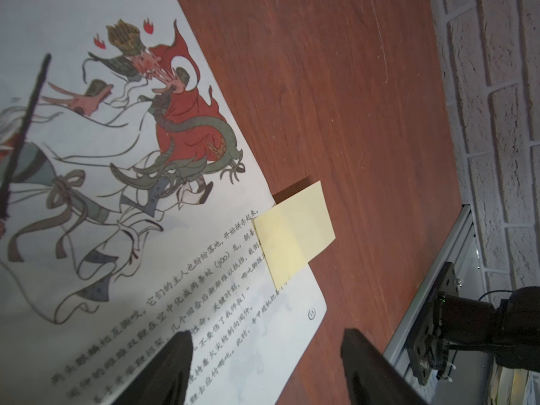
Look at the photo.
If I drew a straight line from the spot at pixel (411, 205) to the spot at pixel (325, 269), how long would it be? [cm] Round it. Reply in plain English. The distance of the spot at pixel (411, 205) from the spot at pixel (325, 269) is about 20 cm.
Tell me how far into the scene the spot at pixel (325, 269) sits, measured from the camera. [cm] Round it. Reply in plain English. The distance from the camera to the spot at pixel (325, 269) is 20 cm.
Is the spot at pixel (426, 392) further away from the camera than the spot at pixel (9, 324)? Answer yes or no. Yes
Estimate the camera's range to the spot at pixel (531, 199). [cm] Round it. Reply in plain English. The spot at pixel (531, 199) lies at roughly 44 cm from the camera.
